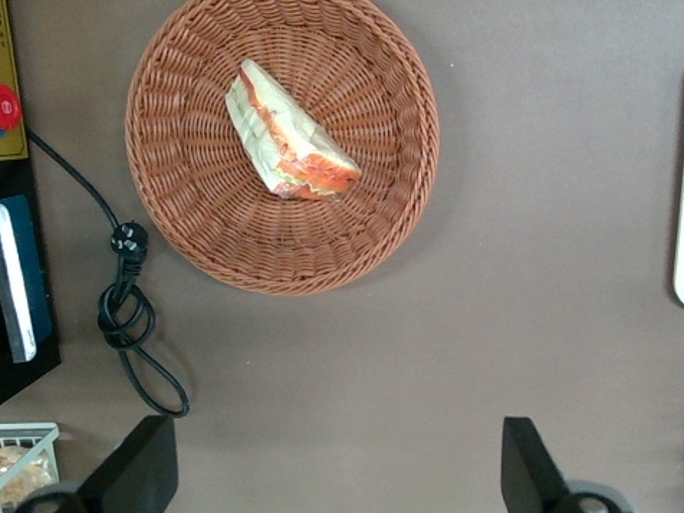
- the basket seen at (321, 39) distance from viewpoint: 52.7 cm
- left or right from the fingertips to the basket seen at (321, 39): left
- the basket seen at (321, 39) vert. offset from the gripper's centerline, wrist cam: 18.6 cm up
